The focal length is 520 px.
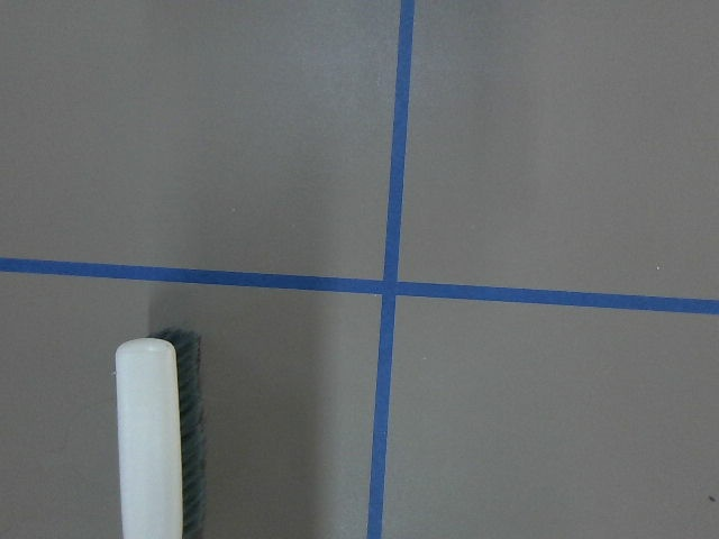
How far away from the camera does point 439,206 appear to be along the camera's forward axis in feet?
1.208

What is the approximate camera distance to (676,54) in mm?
363

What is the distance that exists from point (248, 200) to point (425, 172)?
128 mm

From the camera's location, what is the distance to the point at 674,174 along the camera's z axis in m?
0.362

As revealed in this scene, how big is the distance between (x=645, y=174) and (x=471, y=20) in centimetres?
16.3

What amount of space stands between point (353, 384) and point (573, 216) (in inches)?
7.69

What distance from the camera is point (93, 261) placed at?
0.379m

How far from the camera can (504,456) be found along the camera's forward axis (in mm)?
365

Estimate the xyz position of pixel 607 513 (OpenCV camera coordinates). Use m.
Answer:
(0.172, 0.172, 0.361)

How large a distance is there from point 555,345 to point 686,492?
0.136m

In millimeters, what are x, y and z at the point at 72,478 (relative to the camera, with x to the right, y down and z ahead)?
(-210, 154, 378)

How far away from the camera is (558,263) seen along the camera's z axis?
1.195 feet

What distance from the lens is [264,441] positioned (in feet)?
1.221

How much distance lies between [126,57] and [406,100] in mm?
206

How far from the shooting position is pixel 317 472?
0.370 metres

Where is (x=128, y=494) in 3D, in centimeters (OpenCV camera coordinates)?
(-14.4, 14.0, 32.1)

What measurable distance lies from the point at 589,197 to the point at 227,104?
0.871ft

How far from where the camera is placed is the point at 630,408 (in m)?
0.362
